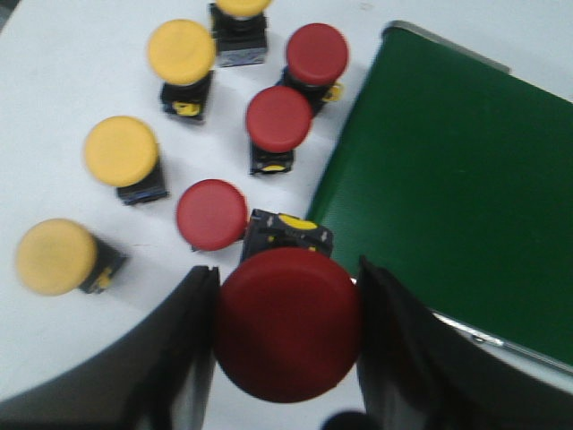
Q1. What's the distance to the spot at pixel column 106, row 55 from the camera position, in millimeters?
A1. 321 millimeters.

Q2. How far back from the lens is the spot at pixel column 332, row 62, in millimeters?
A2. 256 millimeters.

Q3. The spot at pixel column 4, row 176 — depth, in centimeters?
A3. 29.9 centimeters.

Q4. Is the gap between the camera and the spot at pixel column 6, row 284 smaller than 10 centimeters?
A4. Nope.

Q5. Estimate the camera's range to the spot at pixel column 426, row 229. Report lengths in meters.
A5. 0.251 meters.

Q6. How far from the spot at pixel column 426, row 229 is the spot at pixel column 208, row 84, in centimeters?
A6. 16.4 centimeters.

